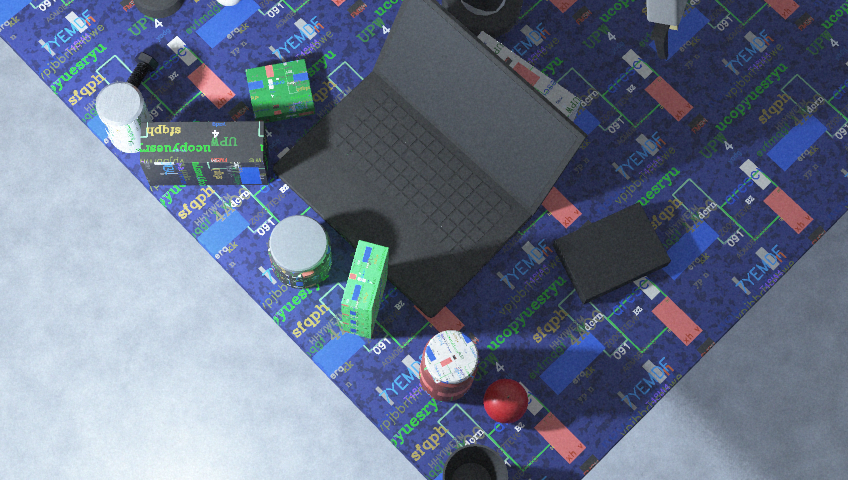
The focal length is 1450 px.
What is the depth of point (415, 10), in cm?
203.0
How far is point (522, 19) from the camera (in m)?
2.212
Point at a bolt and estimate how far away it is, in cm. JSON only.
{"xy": [142, 68], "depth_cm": 214.0}
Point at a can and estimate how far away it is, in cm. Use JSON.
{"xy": [122, 115], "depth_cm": 201.4}
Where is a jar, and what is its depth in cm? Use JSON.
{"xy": [448, 365], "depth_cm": 191.8}
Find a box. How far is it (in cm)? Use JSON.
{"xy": [204, 153], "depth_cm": 202.5}
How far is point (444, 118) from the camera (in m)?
2.120
